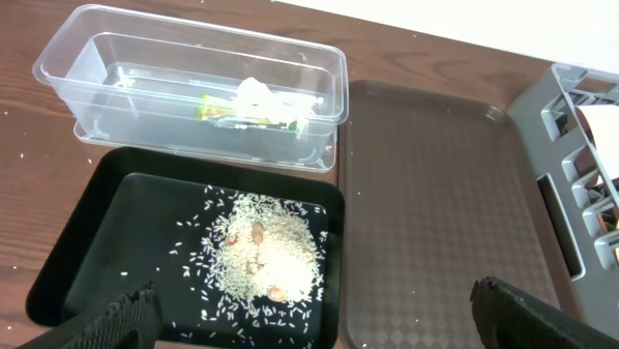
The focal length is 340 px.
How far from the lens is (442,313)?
1.227 ft

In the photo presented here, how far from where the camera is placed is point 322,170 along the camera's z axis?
1.458ft

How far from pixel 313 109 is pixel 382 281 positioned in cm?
26.0

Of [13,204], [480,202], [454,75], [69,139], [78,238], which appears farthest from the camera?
[454,75]

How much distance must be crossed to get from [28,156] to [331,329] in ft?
1.29

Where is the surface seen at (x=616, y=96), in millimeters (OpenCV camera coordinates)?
(508, -129, 543)

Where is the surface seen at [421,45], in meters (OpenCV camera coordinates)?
(0.216, -0.249, 0.642)

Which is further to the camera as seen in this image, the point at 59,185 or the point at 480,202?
the point at 480,202

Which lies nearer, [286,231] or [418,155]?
[286,231]

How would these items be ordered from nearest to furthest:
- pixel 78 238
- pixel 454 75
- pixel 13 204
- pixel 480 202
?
pixel 78 238 → pixel 13 204 → pixel 480 202 → pixel 454 75

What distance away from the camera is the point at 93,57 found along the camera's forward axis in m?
0.41

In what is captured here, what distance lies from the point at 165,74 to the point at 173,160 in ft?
0.53

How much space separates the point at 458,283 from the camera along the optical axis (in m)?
0.40

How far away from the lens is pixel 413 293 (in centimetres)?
38.1

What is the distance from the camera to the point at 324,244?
1.292 feet

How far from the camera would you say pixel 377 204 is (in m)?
0.43

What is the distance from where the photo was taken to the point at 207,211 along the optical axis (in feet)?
1.28

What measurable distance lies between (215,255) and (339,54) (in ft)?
0.93

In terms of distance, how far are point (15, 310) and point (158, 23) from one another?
33.6 centimetres

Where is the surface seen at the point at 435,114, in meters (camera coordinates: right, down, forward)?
(0.204, -0.097, 0.542)

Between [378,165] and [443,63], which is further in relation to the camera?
[443,63]

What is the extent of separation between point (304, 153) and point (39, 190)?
303 millimetres

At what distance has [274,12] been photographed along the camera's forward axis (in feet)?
2.02
